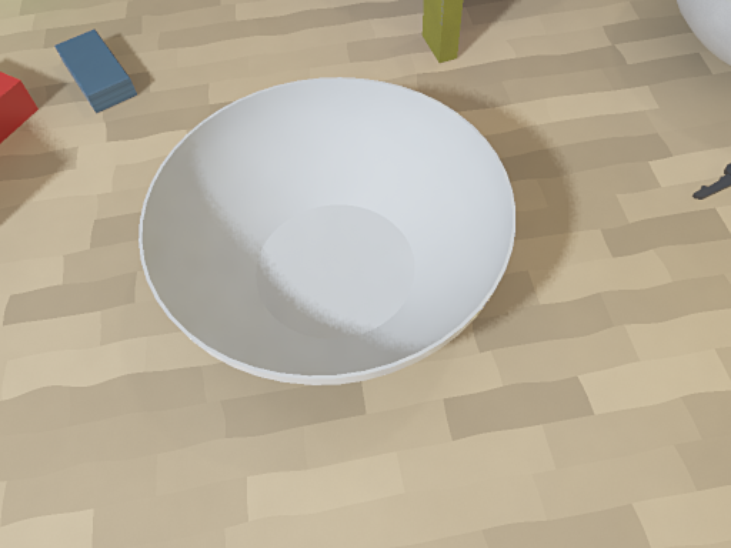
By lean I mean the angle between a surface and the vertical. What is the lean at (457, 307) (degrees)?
41 degrees
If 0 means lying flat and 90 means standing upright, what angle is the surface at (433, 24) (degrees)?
90 degrees
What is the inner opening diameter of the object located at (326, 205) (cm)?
18 cm
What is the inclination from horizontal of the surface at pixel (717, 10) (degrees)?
79 degrees
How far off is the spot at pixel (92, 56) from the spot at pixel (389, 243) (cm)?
26 cm
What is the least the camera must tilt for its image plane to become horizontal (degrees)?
32 degrees
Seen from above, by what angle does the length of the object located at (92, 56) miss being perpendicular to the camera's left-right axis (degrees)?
31 degrees
